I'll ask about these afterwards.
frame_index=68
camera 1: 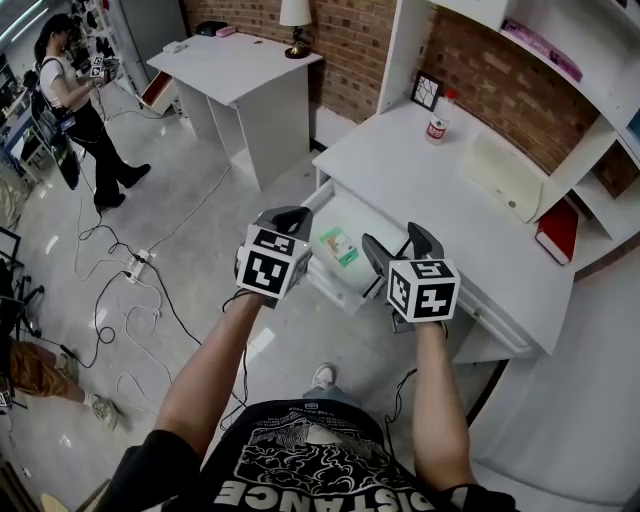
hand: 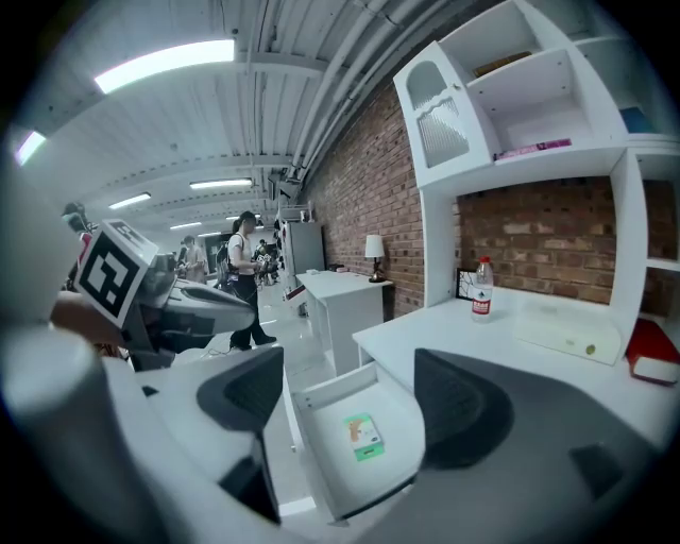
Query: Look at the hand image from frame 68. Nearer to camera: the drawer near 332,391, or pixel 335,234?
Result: The drawer near 332,391.
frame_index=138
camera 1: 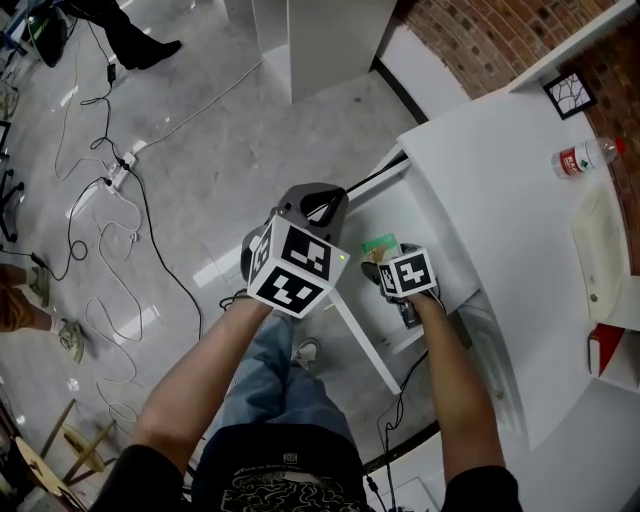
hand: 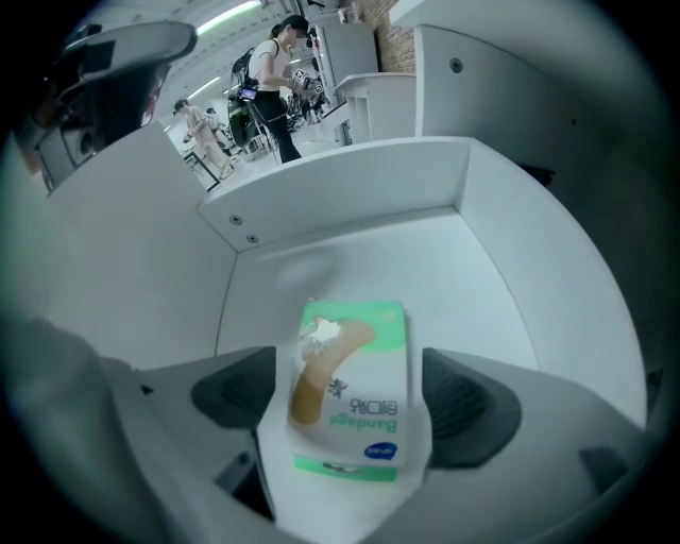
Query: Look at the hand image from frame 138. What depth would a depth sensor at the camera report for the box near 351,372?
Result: 0.09 metres.
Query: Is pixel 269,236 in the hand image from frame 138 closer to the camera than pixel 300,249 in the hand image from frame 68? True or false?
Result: True.
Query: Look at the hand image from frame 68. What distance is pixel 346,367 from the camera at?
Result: 1.19 metres.
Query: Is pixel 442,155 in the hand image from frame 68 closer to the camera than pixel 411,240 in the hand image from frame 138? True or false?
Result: False.
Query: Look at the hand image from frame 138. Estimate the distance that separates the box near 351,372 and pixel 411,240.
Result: 0.13 metres.
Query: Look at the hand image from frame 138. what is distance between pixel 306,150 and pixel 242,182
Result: 2.75 metres.
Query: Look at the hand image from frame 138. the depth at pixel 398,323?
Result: 0.10 metres.
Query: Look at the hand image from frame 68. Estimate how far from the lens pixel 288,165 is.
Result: 2.62 metres.
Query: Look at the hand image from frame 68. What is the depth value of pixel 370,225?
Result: 1.45 metres.
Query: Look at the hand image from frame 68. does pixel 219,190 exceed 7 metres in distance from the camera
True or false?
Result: False.
